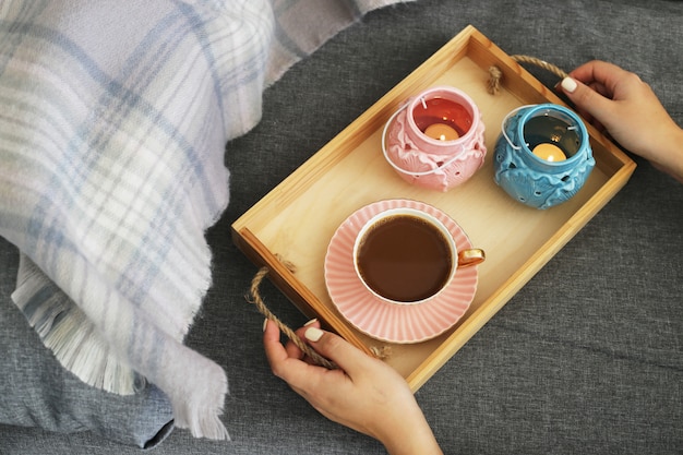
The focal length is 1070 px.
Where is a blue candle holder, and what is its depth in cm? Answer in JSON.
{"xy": [539, 169], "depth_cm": 99.5}
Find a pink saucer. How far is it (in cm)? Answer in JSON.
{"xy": [382, 310], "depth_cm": 100.0}
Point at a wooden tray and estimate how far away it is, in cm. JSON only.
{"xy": [468, 203], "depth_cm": 106.5}
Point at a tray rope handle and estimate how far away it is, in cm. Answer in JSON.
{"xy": [286, 328], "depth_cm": 97.7}
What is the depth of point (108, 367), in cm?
93.6
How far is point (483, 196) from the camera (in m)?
1.068
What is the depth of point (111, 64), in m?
0.921
